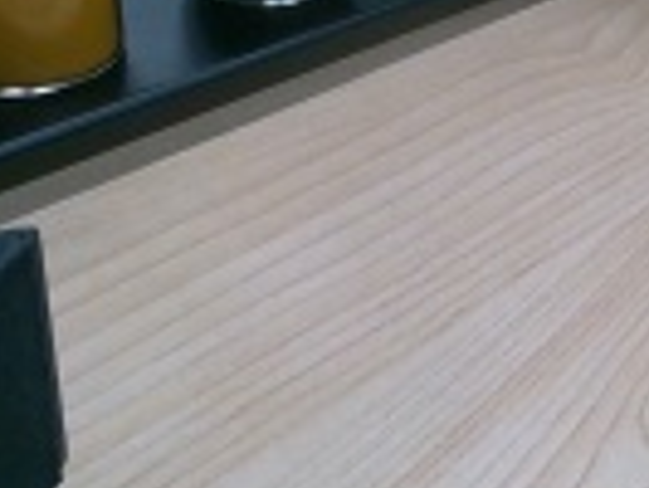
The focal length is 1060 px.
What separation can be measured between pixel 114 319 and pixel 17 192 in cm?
7.0

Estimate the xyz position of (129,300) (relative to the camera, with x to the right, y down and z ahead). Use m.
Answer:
(-0.050, 0.014, 0.285)

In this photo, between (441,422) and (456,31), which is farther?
(456,31)

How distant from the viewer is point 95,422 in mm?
249

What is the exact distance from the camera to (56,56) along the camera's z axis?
0.35 meters

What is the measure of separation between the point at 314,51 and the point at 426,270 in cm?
12.2

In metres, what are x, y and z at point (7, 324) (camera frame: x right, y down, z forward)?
(-0.025, 0.006, 0.088)

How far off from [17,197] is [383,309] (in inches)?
4.62

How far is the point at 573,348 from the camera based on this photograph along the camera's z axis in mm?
272

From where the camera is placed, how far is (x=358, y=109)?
37.2 centimetres

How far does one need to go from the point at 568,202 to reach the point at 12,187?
169mm

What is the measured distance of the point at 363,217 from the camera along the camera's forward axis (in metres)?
0.32

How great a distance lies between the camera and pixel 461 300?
288mm

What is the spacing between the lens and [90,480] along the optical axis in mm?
235

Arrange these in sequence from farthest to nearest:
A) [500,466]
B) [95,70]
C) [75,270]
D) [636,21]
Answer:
[636,21] → [95,70] → [75,270] → [500,466]

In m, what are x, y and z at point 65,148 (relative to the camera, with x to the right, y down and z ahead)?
(-0.077, -0.029, 0.330)

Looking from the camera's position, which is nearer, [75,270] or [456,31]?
[75,270]

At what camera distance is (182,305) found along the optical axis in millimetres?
284

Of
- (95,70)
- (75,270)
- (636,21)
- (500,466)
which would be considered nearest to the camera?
(500,466)

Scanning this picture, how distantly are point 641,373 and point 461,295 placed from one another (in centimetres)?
5.3

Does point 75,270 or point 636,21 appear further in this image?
point 636,21

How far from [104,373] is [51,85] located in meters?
0.13

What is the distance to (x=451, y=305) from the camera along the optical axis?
28.6 cm
